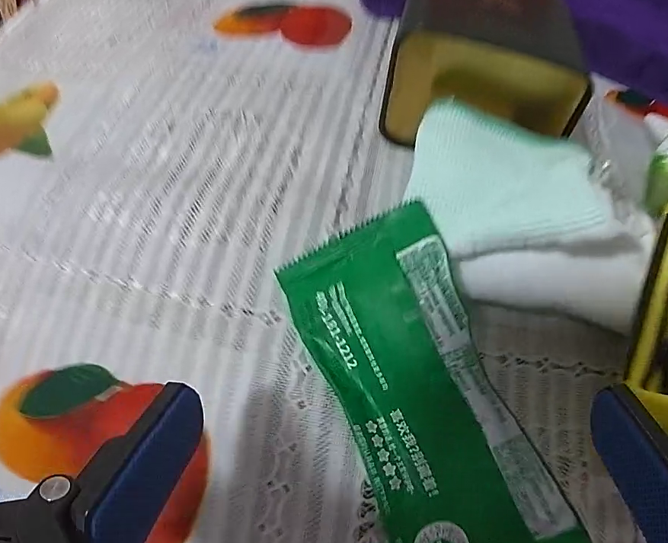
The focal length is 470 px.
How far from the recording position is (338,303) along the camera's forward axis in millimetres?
146

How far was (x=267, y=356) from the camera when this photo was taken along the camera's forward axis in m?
0.150

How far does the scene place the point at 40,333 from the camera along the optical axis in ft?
0.484

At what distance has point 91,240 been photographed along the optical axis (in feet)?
0.552

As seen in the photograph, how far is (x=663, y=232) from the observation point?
0.144 metres

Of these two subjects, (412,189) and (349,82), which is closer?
(412,189)

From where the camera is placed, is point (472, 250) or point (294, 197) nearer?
point (472, 250)

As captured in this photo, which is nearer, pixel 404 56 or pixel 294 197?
pixel 404 56

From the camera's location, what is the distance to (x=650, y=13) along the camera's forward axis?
0.325 metres

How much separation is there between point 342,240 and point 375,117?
0.290 ft

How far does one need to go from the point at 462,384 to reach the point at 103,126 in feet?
0.639

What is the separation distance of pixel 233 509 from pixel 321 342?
0.195 feet

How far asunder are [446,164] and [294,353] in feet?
0.267

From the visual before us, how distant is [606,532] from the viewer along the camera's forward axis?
12.0cm

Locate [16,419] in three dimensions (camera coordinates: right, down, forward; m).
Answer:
(-0.113, 0.052, 0.131)

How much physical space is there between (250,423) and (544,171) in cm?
12.5

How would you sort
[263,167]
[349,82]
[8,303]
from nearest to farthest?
[8,303] < [263,167] < [349,82]

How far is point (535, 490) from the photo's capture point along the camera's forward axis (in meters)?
0.110

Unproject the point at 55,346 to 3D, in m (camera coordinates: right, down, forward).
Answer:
(-0.101, 0.027, 0.146)

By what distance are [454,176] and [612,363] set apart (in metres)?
0.093

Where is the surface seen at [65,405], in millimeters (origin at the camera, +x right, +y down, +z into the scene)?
(-93, 45, 136)

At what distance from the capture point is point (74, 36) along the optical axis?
243 millimetres

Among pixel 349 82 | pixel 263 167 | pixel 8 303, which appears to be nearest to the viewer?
pixel 8 303
